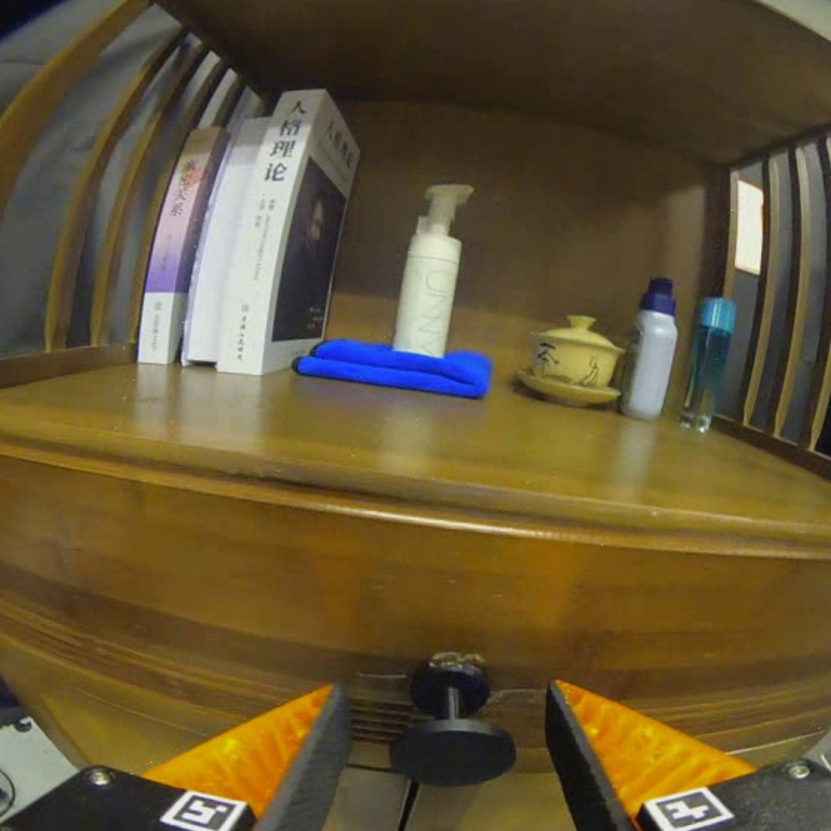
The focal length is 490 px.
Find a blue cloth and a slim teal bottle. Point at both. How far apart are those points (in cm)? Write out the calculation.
Blue cloth: at (362, 362), depth: about 33.1 cm
Slim teal bottle: at (717, 310), depth: about 35.6 cm
Offset across the image: about 31.2 cm
Depth offset = 35.6 - 33.1 = 2.5 cm
Straight-line distance = sqrt(offset across the image^2 + depth offset^2) = sqrt(31.2^2 + 2.5^2) = 31.3 cm
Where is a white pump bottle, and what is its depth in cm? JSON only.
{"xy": [427, 292], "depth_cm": 35.0}
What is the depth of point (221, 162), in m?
0.26
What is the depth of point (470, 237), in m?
0.42
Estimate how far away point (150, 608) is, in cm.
14.3
